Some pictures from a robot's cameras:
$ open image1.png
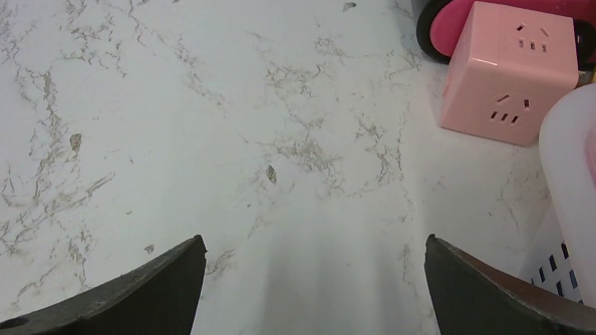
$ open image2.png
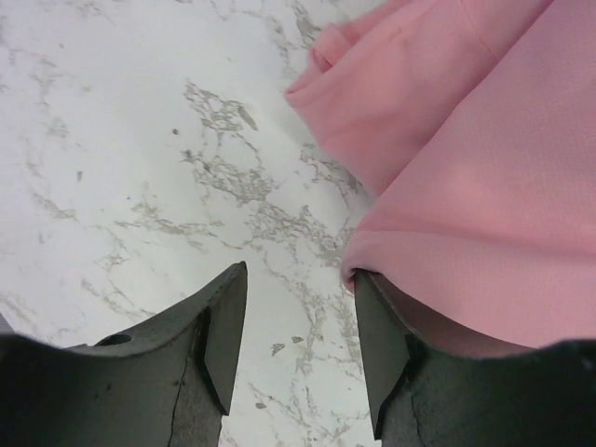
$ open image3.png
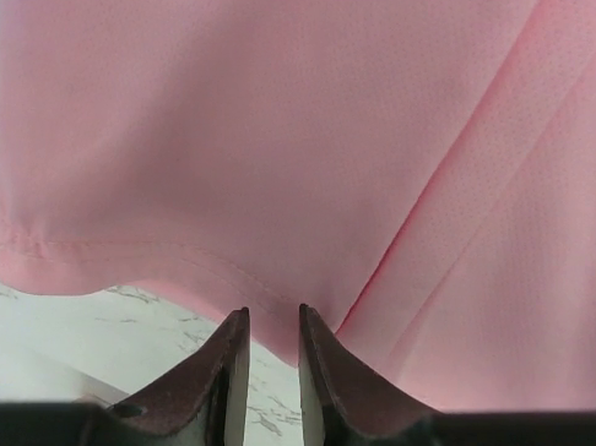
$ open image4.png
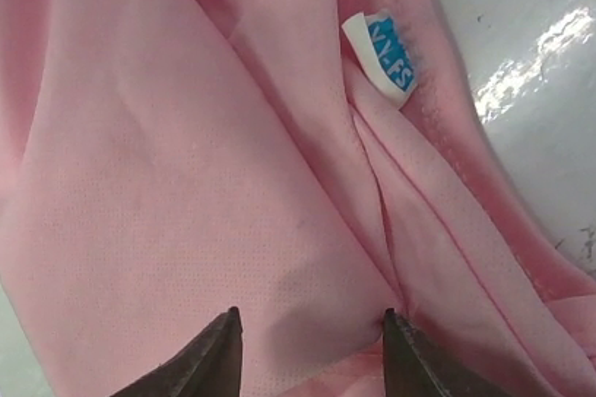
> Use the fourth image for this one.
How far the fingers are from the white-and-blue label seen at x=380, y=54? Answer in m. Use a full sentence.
The Euclidean distance from the gripper fingertips to the white-and-blue label seen at x=380, y=54 is 0.07m.
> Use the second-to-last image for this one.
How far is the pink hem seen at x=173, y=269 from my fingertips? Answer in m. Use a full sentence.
Measured at the fingertips, my distance to the pink hem seen at x=173, y=269 is 0.04m.
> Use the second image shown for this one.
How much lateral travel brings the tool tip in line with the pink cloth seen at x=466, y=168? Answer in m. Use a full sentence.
Measured sideways from the fingers, the position of the pink cloth seen at x=466, y=168 is 0.07m to the right.
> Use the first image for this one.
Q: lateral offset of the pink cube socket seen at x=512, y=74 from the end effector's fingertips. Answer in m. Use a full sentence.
In the left-right direction, the pink cube socket seen at x=512, y=74 is displaced from the claw by 0.11m to the right.
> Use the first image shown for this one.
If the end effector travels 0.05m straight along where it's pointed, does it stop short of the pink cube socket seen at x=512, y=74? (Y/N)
Y
